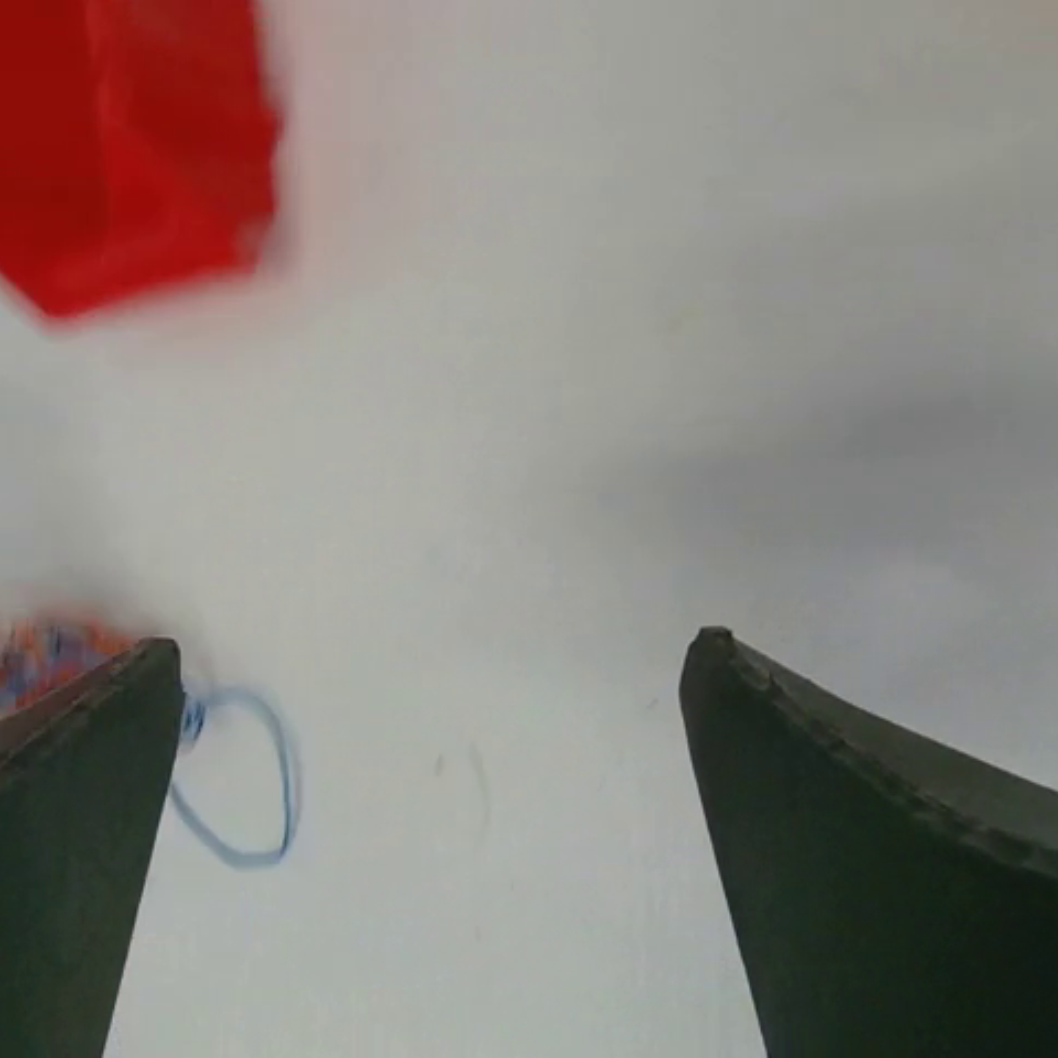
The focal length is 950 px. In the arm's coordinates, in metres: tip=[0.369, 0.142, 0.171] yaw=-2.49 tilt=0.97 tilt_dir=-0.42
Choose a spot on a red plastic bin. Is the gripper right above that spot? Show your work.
Red plastic bin: pixel (65, 133)
Where the gripper would land: (743, 568)
Offset right in the image ≈ -0.288 m
Offset up in the image ≈ 0.175 m
Image right, in the arm's axes = (cos(yaw), sin(yaw)) = (cos(-2.49), sin(-2.49)) = (-0.795, -0.606)
Image up, in the arm's axes = (-sin(yaw), cos(yaw)) = (0.606, -0.795)
Move = offset right × image right + offset up × image up = -0.288 × (-0.795, -0.606) + 0.175 × (0.606, -0.795) = (0.335, 0.035) m
New position = tip + move = (0.369, 0.142) + (0.335, 0.035) = (0.704, 0.177) m
Length of the move = √(0.335² + 0.035²) = 0.337 m
Lined up (within 0.02 m)? 0.337 ≥ 0.02, so no
